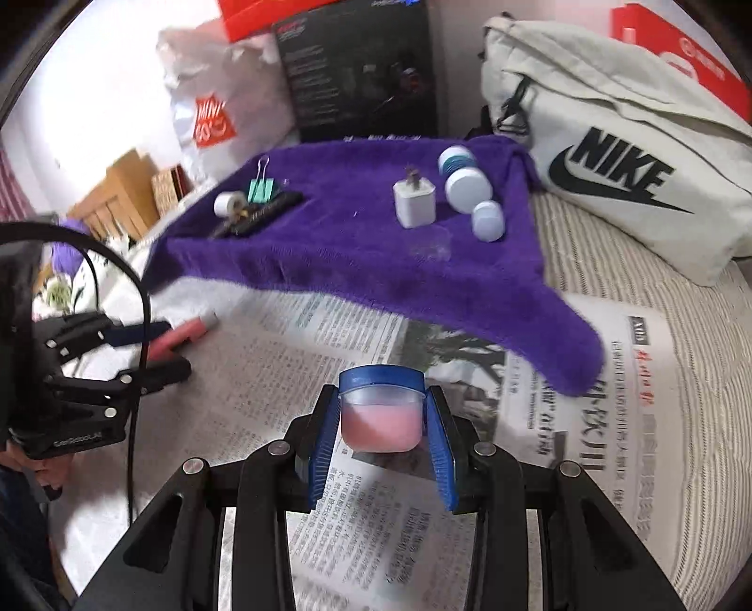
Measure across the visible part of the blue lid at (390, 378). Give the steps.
Real size ~ 3.5 cm
Edge pixels: (339, 378), (424, 379)
Size in pixels = sqrt((424 - 339)**2 + (379 - 378)**2) = 85 px
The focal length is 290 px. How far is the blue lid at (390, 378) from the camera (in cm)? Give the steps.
Depth = focal length * real size / size in pixels = 290 * 3.5 / 85 = 11.9 cm
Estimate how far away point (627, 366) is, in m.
0.116
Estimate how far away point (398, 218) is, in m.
0.224
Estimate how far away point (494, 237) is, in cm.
18.7
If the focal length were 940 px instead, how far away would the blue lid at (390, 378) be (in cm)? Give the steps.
Depth = focal length * real size / size in pixels = 940 * 3.5 / 85 = 38.7 cm
